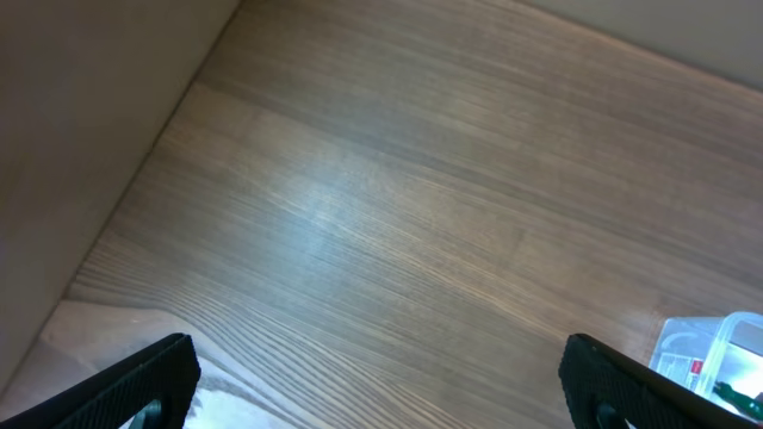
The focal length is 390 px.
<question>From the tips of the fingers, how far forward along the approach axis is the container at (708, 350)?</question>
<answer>17.4 centimetres</answer>
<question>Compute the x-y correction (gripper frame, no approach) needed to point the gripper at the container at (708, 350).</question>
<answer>28.0 centimetres to the right, 17.7 centimetres down</answer>
